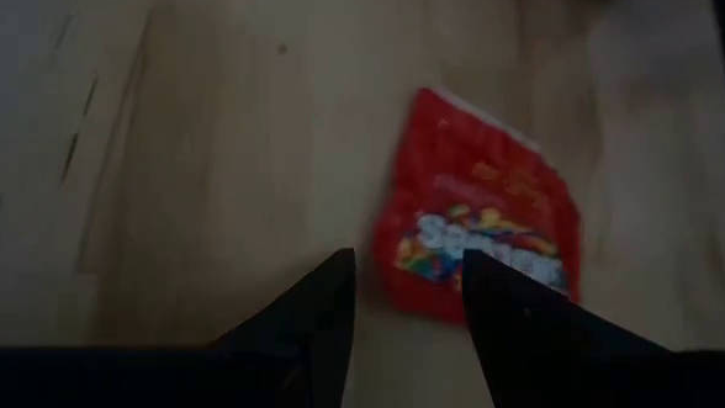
Query: i need the depth for the red packet at column 485, row 216
Tell me briefly.
Result: 13.0 centimeters from the camera.
Query: i need the depth for the spot at pixel column 488, row 224
Tell me briefly.
Result: 12.9 centimeters from the camera.
Query: i need the depth for the spot at pixel column 259, row 14
Tell me briefly.
Result: 12.1 centimeters from the camera.
Query: i need the depth for the spot at pixel column 625, row 84
Tell me briefly.
Result: 20.3 centimeters from the camera.
Query: i need the depth for the spot at pixel column 363, row 327
Tell me briefly.
Result: 11.4 centimeters from the camera.
